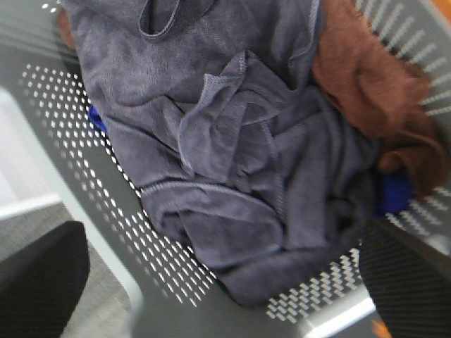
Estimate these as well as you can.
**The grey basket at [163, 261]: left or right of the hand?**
Should be left.

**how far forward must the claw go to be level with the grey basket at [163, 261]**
5.4 inches more.

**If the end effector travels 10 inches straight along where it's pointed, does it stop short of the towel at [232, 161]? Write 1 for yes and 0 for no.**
0

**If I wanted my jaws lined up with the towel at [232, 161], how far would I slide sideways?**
For the towel at [232, 161]: 0.5 inches to the right.

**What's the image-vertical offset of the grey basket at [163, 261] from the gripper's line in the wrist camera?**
4.5 inches down relative to the gripper axis.

